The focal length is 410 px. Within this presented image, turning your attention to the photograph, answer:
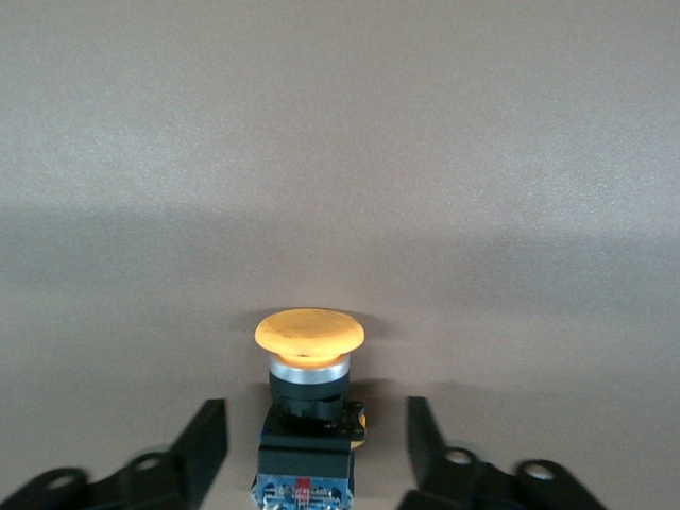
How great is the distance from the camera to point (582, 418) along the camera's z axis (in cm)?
16.7

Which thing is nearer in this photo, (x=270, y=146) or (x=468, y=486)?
(x=468, y=486)

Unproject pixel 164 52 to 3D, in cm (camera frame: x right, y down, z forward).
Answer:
(-6.8, -7.9, 15.5)

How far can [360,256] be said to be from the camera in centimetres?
16.2

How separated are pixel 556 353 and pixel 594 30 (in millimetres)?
123

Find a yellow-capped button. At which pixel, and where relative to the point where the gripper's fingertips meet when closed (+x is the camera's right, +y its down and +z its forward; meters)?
[310,367], offset (-0.001, -0.025, -0.022)

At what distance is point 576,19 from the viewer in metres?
0.15

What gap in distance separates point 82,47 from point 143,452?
16.4 centimetres

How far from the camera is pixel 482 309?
0.16 metres

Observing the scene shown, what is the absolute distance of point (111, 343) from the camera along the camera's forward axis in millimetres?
168

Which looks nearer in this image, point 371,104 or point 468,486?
point 468,486

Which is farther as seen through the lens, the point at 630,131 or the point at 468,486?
the point at 630,131

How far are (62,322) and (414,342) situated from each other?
0.473 feet

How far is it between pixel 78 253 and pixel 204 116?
7.5 centimetres

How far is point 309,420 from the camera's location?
0.15 m

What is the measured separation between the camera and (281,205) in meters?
0.16

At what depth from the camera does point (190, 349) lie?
168 millimetres

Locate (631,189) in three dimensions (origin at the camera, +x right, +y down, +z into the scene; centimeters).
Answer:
(11.1, -2.7, 15.7)
